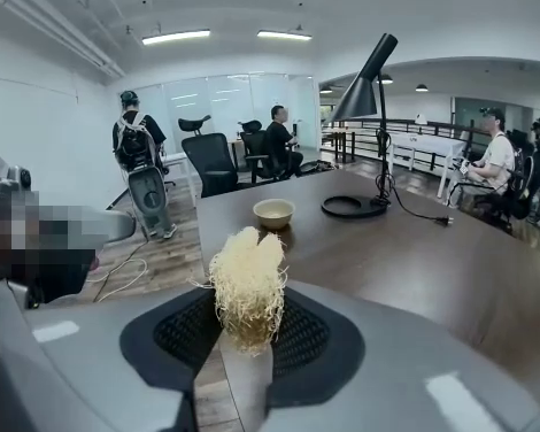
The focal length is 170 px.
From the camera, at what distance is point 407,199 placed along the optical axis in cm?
56.3

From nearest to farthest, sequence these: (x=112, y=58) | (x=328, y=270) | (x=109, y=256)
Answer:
(x=328, y=270) < (x=109, y=256) < (x=112, y=58)

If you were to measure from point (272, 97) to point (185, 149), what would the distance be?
3708 mm

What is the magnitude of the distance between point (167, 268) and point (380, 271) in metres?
1.518

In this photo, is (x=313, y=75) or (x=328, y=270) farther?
(x=313, y=75)

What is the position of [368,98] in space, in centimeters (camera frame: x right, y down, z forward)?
(26.6, -29.5, 36.4)

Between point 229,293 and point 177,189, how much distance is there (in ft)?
11.778

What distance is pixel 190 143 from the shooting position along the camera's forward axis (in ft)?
4.445

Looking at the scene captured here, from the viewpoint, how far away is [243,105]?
12.201 feet

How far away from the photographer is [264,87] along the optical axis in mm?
3707

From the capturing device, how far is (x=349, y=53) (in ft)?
9.086

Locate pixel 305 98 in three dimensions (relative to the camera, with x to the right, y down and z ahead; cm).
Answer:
(106.8, -326.4, 420.5)

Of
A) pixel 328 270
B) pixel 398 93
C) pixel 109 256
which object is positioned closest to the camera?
pixel 328 270

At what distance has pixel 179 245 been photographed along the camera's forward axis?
1597 mm

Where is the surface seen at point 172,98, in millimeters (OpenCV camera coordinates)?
(-2151, -2624, 2977)

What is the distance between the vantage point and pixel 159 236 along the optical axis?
170.0cm

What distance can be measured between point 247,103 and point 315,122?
6.847ft

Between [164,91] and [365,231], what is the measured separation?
176.04 inches

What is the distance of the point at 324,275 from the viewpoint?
0.332m

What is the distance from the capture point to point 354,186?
0.703m

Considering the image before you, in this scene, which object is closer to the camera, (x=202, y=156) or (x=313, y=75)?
(x=202, y=156)

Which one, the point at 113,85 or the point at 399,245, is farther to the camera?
the point at 113,85

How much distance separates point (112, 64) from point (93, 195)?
8.555 ft
